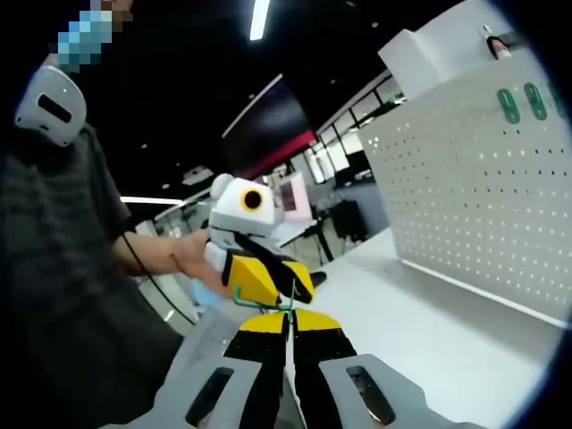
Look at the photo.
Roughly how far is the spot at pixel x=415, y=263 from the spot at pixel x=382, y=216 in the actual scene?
193.6cm.
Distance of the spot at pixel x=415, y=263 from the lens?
40.3cm.
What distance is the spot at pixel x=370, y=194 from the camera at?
220.5cm.
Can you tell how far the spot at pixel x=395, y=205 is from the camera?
40.6cm.
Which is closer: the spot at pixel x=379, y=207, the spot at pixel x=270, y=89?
The spot at pixel x=270, y=89.
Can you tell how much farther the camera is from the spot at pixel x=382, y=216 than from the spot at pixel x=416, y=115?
191.2cm.
